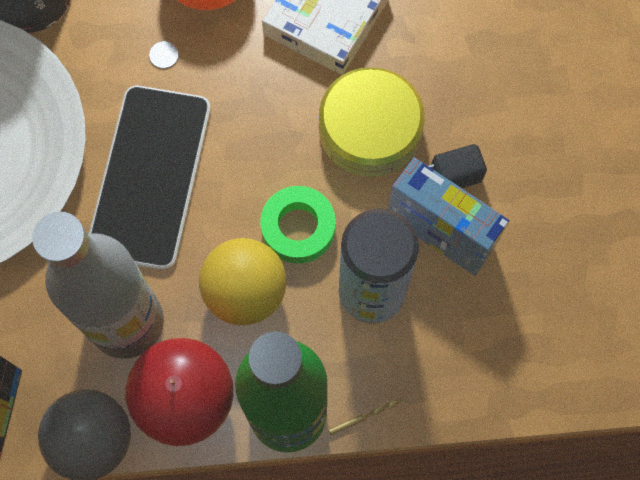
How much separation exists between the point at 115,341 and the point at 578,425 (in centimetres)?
35.5

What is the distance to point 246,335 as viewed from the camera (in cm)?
86.4

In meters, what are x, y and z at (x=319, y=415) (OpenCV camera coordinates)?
(0.000, 0.117, 0.732)

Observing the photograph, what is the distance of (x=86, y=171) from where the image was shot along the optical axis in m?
0.90

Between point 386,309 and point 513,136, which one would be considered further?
point 513,136

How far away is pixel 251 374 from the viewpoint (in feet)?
2.23

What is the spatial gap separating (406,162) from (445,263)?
0.09 meters

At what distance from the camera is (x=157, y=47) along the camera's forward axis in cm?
93.3

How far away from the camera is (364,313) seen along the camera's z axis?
833 millimetres

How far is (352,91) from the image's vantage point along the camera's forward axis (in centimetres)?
88.5

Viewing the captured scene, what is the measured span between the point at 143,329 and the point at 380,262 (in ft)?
0.62

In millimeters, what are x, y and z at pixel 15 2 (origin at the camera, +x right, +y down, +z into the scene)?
(-244, -191, 885)

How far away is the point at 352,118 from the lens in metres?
0.88

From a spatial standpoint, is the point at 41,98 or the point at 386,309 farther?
the point at 41,98

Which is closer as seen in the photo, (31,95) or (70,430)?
(70,430)

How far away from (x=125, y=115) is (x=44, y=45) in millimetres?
89

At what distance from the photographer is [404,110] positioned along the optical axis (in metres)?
0.88
